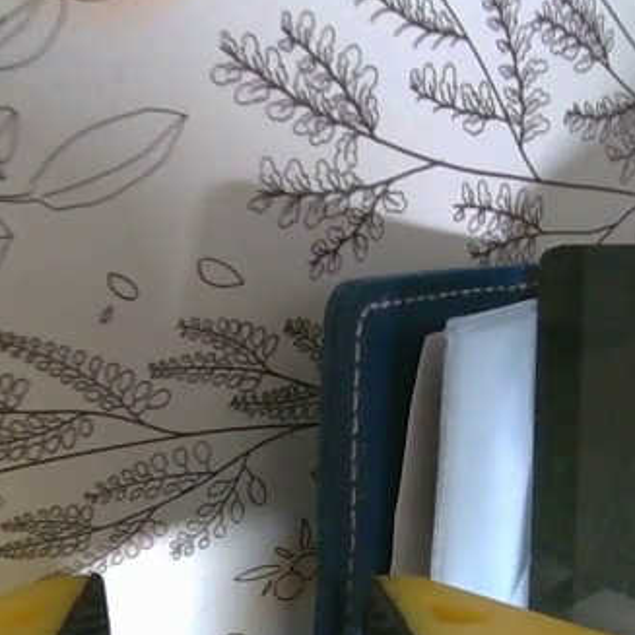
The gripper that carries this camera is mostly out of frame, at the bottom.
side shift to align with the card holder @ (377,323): Right: 1.7 cm.
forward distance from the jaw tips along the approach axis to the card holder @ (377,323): 1.3 cm.
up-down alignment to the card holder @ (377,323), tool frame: Up: 3.3 cm.
